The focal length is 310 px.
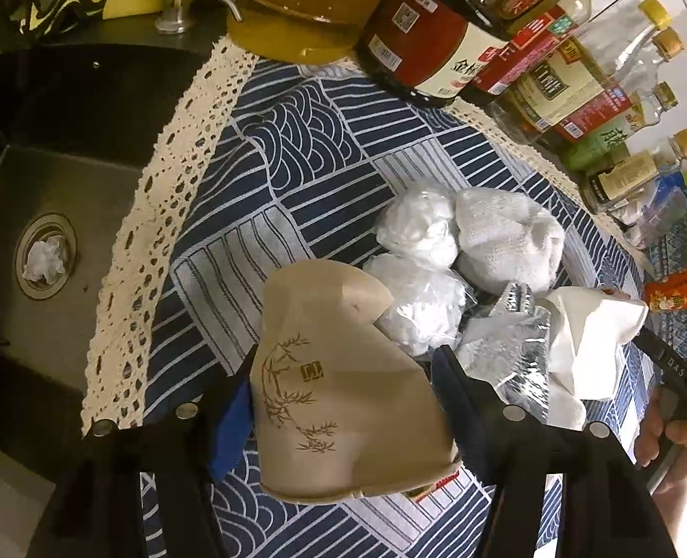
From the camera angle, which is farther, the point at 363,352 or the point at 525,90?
the point at 525,90

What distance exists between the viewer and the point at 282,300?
0.098 metres

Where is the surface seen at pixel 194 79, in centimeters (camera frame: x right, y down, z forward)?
(-10.4, -13.7, 16.5)

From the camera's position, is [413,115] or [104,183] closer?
[104,183]

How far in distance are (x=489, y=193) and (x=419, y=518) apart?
0.205 meters

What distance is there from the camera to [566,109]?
21.5cm

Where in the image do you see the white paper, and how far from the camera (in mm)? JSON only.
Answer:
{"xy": [590, 340], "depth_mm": 154}

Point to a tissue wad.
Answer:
(46, 259)

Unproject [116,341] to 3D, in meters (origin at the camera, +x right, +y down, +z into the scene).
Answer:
(-0.109, 0.030, 0.119)

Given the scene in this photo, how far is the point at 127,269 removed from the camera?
0.129 metres

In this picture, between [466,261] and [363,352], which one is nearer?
[363,352]

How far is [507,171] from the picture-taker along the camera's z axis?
0.264m

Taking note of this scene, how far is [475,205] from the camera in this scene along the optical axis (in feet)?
0.502

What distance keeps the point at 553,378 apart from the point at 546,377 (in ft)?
0.108

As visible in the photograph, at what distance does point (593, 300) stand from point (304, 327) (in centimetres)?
18.9

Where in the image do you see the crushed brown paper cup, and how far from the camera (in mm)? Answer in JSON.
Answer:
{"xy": [337, 390], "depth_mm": 91}

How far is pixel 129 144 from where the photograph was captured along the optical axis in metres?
0.143

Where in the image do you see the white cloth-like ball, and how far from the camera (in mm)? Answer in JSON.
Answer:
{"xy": [509, 244], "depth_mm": 153}

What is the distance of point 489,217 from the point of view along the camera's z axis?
0.498ft

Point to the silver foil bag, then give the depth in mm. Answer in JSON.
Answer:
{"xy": [509, 345], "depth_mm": 147}

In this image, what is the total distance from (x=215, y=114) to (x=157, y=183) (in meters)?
0.060

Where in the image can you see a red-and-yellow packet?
[433,489]

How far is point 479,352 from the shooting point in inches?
5.89
